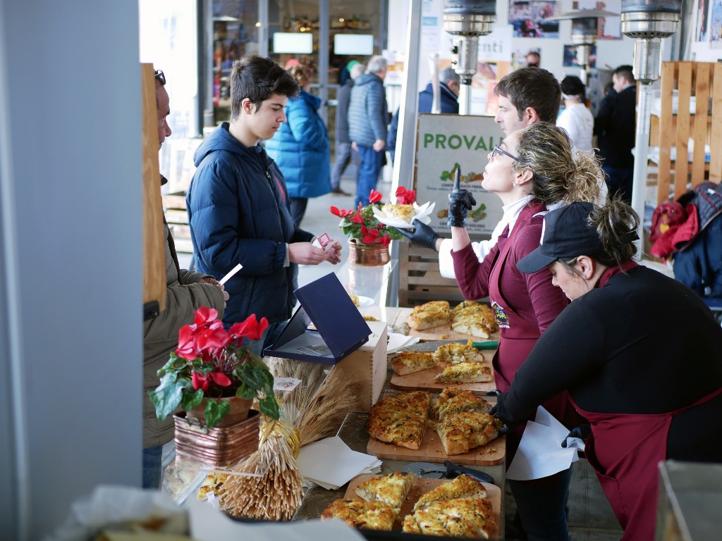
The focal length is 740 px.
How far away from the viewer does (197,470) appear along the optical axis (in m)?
1.47

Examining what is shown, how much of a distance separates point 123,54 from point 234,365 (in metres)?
0.68

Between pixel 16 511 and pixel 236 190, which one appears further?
pixel 236 190

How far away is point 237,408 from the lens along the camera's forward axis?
144cm

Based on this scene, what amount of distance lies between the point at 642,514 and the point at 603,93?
413 inches

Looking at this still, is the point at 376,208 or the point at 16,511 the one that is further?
the point at 376,208

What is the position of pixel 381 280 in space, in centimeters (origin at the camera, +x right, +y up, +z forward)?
(10, -5, 370)

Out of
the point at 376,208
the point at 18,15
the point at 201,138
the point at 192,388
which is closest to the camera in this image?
the point at 18,15

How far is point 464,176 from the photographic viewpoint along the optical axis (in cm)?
456

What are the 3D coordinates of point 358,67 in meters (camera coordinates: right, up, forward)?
(-0.03, 2.64, 9.62)

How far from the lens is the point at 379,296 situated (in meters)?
3.64

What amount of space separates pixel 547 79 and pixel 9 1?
8.63ft

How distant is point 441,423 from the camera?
2.21 meters

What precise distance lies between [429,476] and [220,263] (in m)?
1.37

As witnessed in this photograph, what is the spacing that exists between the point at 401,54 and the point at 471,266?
9.40 meters

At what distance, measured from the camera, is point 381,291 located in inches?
149

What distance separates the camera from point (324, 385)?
2.15m

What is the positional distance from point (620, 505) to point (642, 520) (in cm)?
10

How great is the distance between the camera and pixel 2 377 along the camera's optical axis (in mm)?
846

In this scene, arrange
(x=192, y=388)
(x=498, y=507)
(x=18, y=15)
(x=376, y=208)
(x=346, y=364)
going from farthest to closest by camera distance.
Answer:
(x=376, y=208) > (x=346, y=364) > (x=498, y=507) > (x=192, y=388) > (x=18, y=15)

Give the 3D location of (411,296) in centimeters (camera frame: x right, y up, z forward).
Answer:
(31, -16, 459)

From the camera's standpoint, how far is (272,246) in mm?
2984

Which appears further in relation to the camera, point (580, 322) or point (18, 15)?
point (580, 322)
